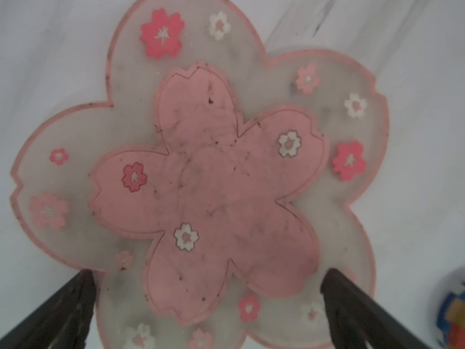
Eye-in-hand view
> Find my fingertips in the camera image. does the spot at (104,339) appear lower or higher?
Lower.
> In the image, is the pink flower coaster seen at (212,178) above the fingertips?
Yes.
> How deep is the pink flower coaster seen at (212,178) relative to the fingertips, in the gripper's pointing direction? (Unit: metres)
Approx. 0.019 m.
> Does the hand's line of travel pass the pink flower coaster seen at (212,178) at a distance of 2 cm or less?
No.
